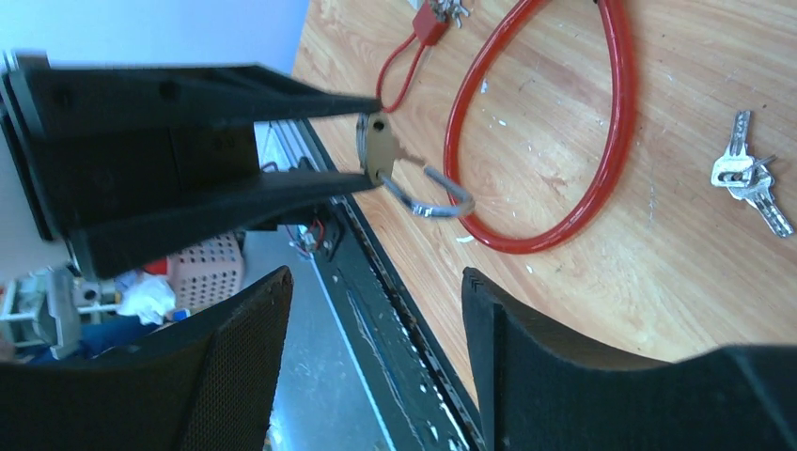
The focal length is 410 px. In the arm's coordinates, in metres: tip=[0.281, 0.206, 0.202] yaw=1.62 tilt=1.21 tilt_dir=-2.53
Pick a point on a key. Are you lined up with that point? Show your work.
Key: at (731, 173)
Going straight down, the gripper lands at: (629, 263)
Error right in the picture ≈ 0.057 m
Error up in the picture ≈ 0.050 m
Picture right, in the arm's axes = (cos(yaw), sin(yaw)) = (cos(1.62), sin(1.62)) = (-0.049, 0.999)
Picture up, in the arm's axes = (-sin(yaw), cos(yaw)) = (-0.999, -0.049)
Move = error right · picture right + error up · picture up = 0.057 · (-0.049, 0.999) + 0.050 · (-0.999, -0.049) = (-0.053, 0.054) m
Target = tip + move = (0.281, 0.206) + (-0.053, 0.054) = (0.228, 0.260) m
Length of the move = √((-0.053)² + 0.054²) = 0.076 m
Lined up (within 0.02 m)? 0.076 ≥ 0.02, so no
